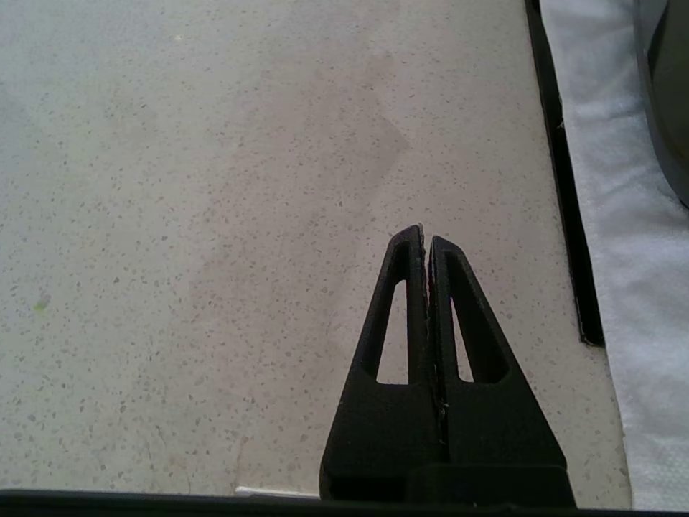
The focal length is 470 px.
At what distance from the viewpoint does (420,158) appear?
383mm

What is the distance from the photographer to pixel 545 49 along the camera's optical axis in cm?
44.8

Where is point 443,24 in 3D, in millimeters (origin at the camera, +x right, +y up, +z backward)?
(105, 245, -485)

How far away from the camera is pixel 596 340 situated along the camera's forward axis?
29.2 centimetres

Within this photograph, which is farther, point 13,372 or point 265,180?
point 265,180

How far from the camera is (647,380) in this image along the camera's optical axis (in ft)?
0.91

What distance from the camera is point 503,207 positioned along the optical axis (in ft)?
1.16

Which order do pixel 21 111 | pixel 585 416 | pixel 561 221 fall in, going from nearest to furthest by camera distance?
pixel 585 416 → pixel 561 221 → pixel 21 111

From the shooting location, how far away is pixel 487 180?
36.9cm

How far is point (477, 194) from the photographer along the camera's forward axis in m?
0.36

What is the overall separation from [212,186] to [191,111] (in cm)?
9.0

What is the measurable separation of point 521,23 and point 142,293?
45.1 centimetres

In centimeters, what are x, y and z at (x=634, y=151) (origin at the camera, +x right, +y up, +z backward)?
(23.8, 8.7, -36.6)

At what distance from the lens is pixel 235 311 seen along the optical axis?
1.029 ft

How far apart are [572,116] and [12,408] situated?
45.9 centimetres

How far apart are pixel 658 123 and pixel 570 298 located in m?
0.13

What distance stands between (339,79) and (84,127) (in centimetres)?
22.4

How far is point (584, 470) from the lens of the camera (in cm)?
25.5

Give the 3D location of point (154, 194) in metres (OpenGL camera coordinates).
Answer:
(-0.144, 0.048, -0.367)

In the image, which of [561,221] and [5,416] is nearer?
[5,416]

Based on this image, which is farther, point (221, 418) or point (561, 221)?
point (561, 221)

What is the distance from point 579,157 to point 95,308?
0.38 meters

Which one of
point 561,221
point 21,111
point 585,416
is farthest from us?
point 21,111
